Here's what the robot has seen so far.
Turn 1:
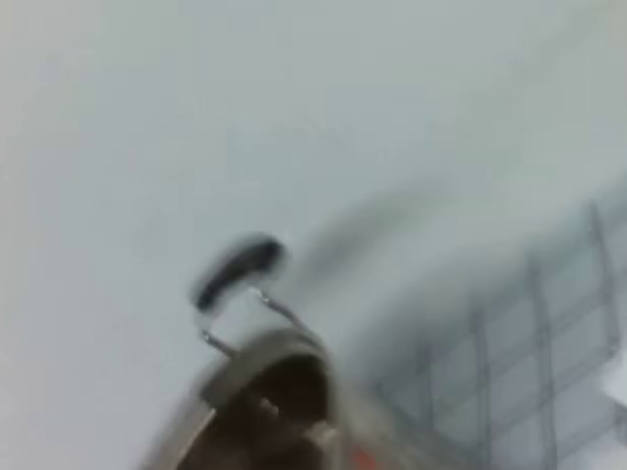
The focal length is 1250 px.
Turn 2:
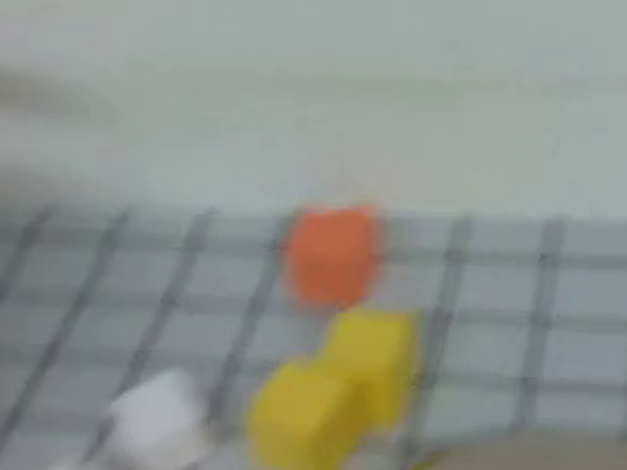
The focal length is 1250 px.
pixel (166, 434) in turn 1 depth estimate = 0.68 m
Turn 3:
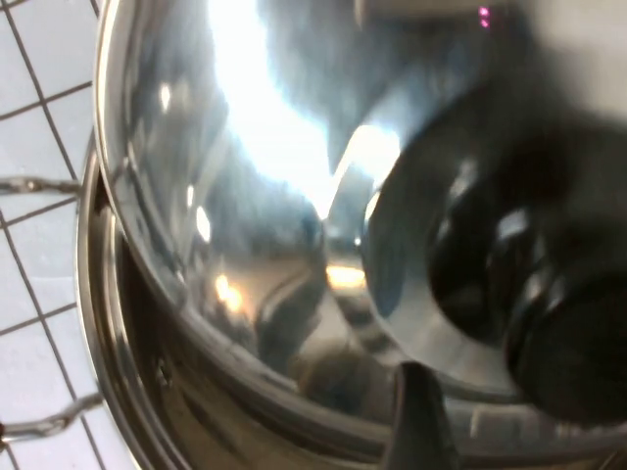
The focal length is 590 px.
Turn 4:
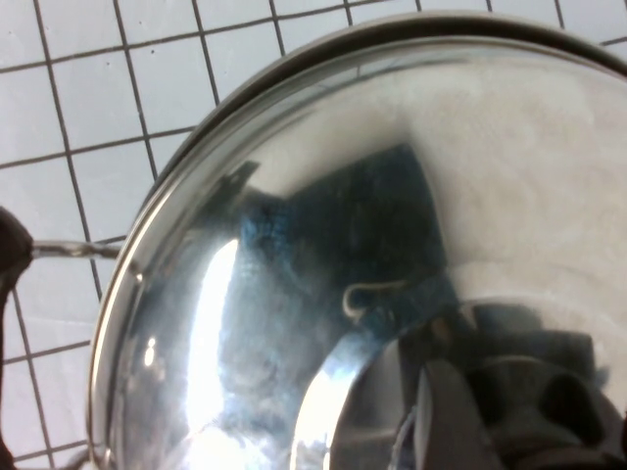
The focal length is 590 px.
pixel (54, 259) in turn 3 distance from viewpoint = 0.31 m
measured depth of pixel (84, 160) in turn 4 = 0.33 m
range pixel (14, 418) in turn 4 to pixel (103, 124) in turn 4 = 0.16 m
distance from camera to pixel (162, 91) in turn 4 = 0.33 m
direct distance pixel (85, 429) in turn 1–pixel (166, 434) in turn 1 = 0.23 m
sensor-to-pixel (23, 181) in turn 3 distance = 0.31 m
